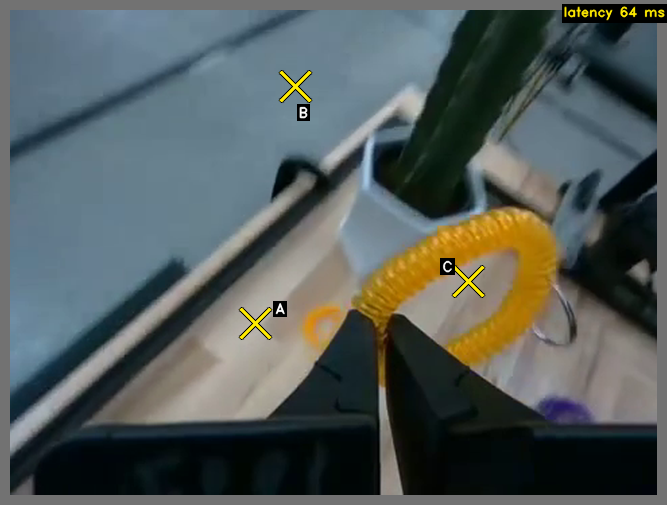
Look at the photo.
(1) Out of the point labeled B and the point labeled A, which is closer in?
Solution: The point labeled A is closest.
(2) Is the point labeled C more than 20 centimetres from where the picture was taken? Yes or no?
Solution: Yes
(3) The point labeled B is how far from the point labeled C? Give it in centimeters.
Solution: It's about 172.8 centimetres.
